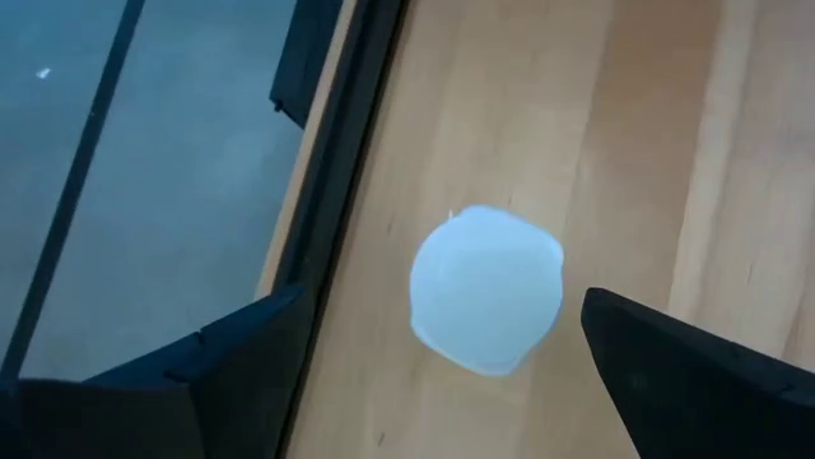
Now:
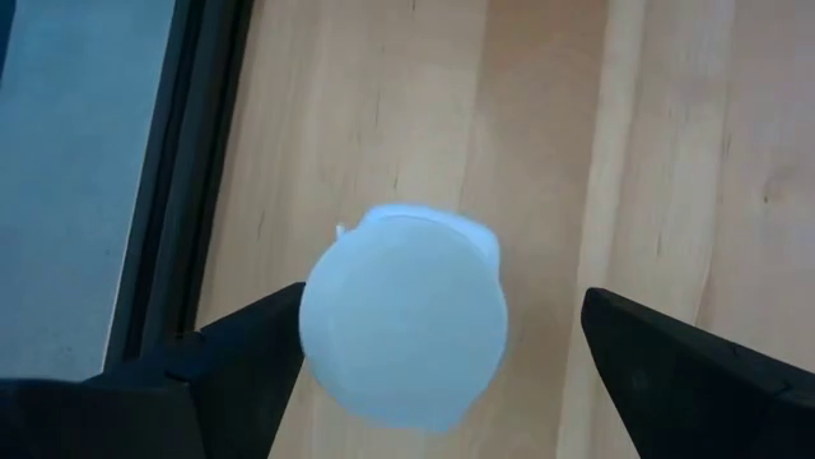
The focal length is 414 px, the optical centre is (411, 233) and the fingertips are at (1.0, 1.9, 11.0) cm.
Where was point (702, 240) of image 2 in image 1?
[793, 276]
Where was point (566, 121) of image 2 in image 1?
[665, 161]
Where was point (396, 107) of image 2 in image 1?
[512, 141]
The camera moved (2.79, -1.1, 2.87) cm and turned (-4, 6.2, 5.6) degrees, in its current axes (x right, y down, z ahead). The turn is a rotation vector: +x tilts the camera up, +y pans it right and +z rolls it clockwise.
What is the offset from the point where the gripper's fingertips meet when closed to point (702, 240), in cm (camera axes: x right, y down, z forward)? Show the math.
Same point in image 1: (793, 276)
Lens distortion: small
With the camera's turn undone = (793, 276) rotated by (4, -6.2, -5.6) degrees = (718, 212)
Disparity in y = 212 - 240 = -28 px
Pixels from centre = 212 - 233 = -21 px
Depth = (focal length * move down - pixels from centre * move ahead) / disparity = (414 * (-1.1) - (-21) * 2.87) / (-28) = (-455.4 - (-60.27)) / (-28) = -395.13 / (-28) = 14.1 cm
Right of the camera: about 10.1 cm
Down from the camera: about 0.3 cm
From the fingertips = (right, down, depth) - fingertips = (10.1, 0.3, 14.1) - (1.0, 1.9, 11.0) = (9.1, -1.6, 3.1) cm
If I closed now, would that point be between the fingertips? no
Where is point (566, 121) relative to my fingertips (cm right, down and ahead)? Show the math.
Same point in image 1: (665, 161)
Lens distortion: small, but the shift is too small to rely on once the turn is undone
Depth by eye: about 15.7 cm
Right of the camera = (x - centre x) * depth / focal length = (566 - 411) * 15.7 / 414 = 5.9 cm
Down from the camera = (y - centre y) * depth / focal length = (121 - 233) * 15.7 / 414 = -4.2 cm
From the fingertips = (right, down, depth) - fingertips = (5.9, -4.2, 15.7) - (1.0, 1.9, 11.0) = (4.9, -6.1, 4.7) cm
If I closed now, would that point be between the fingertips? no
